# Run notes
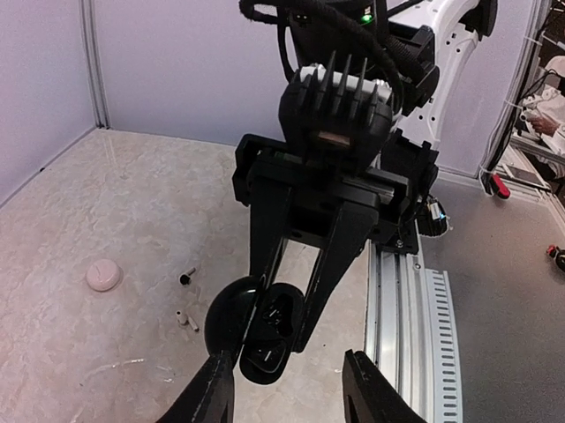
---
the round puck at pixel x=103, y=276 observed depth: 36.2 cm.
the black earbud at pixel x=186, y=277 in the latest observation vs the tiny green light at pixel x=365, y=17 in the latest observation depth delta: 23.5 cm.
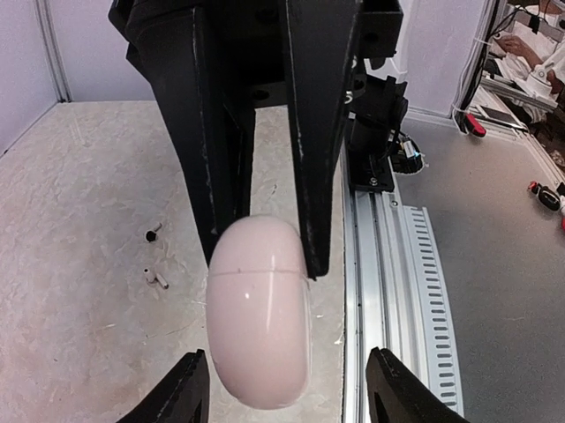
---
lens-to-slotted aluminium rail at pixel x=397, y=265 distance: 35.8 cm.
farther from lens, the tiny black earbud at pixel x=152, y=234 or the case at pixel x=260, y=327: The tiny black earbud.
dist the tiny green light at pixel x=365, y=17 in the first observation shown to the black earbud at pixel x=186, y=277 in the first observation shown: 35.4 cm.
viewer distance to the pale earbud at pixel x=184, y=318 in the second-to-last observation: 34.2 cm.
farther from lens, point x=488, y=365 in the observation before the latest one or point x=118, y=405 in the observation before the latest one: Point x=488, y=365 in the observation before the latest one.
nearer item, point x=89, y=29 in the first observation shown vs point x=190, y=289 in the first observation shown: Point x=190, y=289 in the first observation shown.
